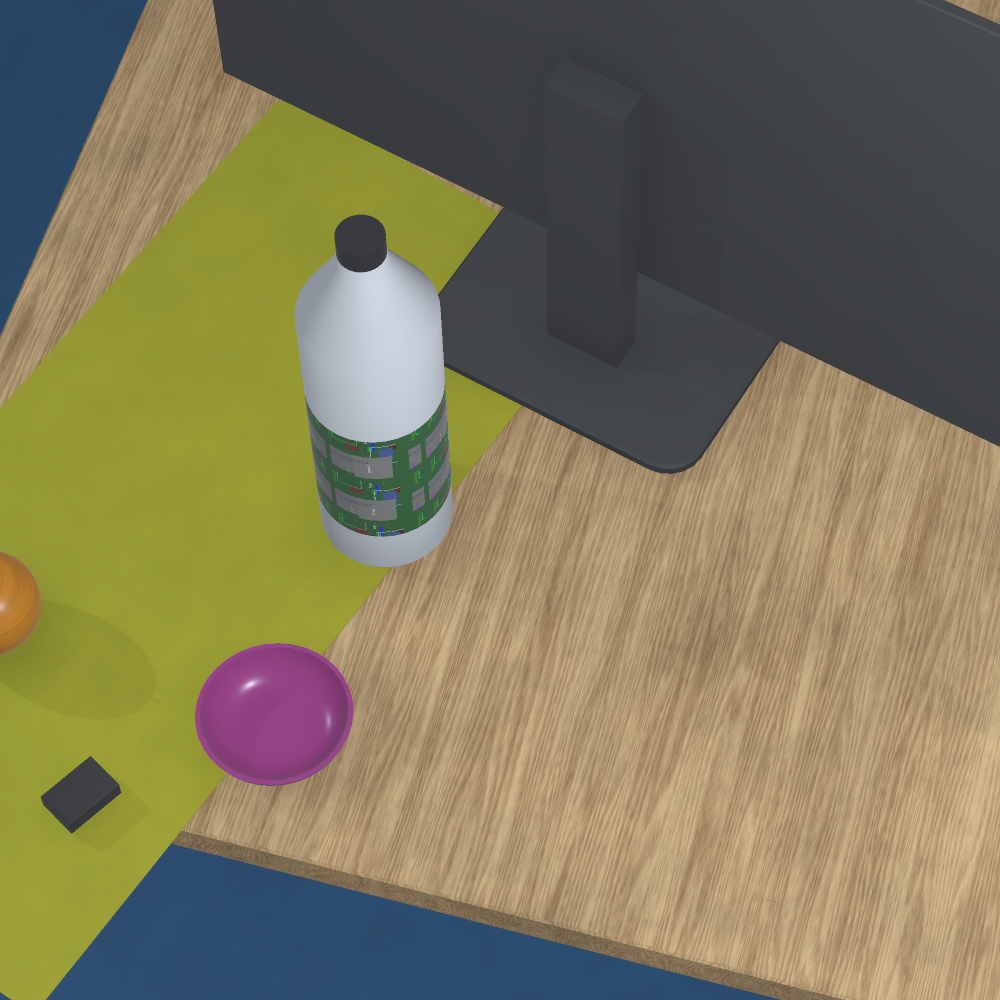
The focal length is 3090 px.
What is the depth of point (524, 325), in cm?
211.7
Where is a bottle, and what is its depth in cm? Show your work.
Position in the image: (376, 399)
Opposite edges: (305, 395), (445, 386)
Span in pixels = √((445 - 305)² + (395 - 386)²) = 140 px
Physical span ≈ 8.7 cm
Distance = focal length · physical span / span in pixels = 3090 · 8.7 / 140 = 192.0 cm
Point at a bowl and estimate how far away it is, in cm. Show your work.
Position in the image: (274, 714)
Opposite edges: (195, 714), (352, 714)
Span in pixels = 352 - 195 = 157 px
Physical span ≈ 9.9 cm
Distance = focal length · physical span / span in pixels = 3090 · 9.9 / 157 = 194.8 cm
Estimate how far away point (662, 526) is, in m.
2.046
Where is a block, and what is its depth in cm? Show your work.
Position in the image: (81, 794)
Opposite edges: (54, 816), (107, 773)
Span in pixels = √((107 - 54)² + (816 - 773)²) = 68 px
Physical span ≈ 4.2 cm
Distance = focal length · physical span / span in pixels = 3090 · 4.2 / 68 = 190.9 cm
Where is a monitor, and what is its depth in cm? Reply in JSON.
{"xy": [685, 184], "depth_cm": 193.1}
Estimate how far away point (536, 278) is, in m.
2.137
